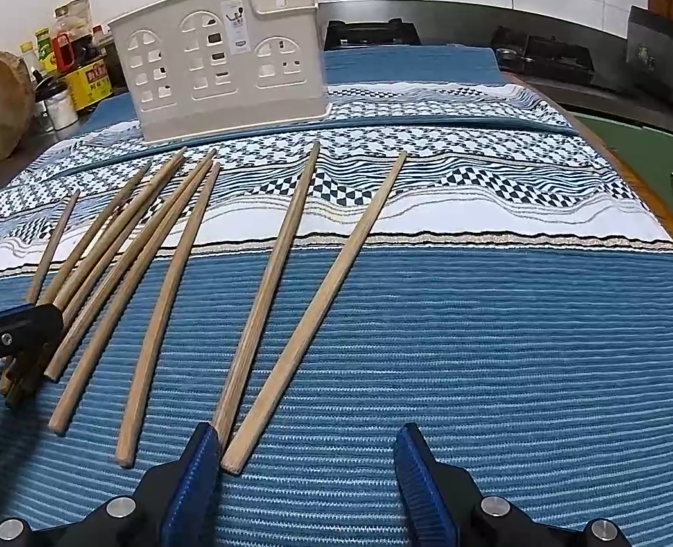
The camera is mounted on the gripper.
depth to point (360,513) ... 0.105 m
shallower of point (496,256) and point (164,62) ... Point (496,256)
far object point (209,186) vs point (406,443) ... Point (209,186)
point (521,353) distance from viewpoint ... 0.146 m
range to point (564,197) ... 0.231 m
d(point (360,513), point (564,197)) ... 0.230 m
